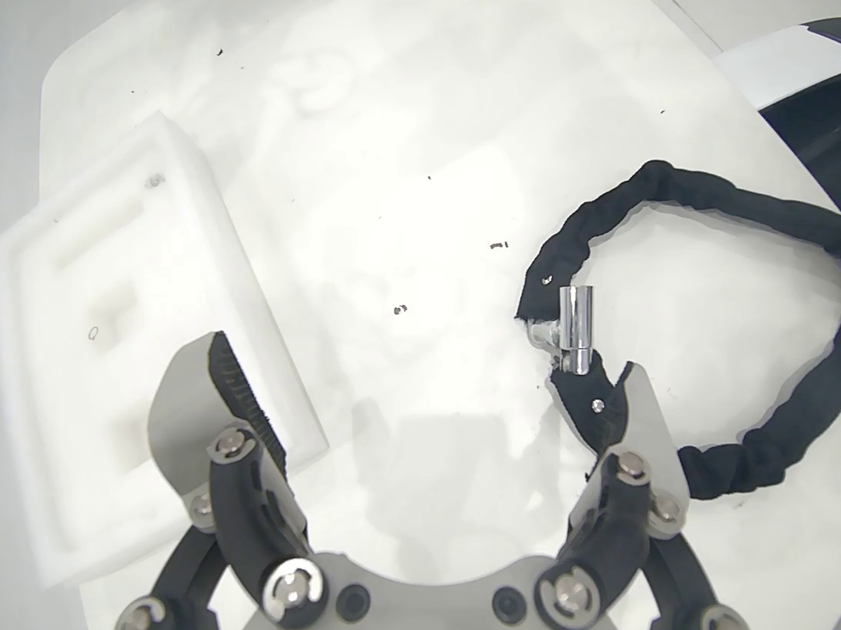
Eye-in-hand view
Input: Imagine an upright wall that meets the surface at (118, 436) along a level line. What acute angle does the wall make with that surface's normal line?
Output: 5 deg.
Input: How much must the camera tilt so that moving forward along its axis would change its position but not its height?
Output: 68 deg.
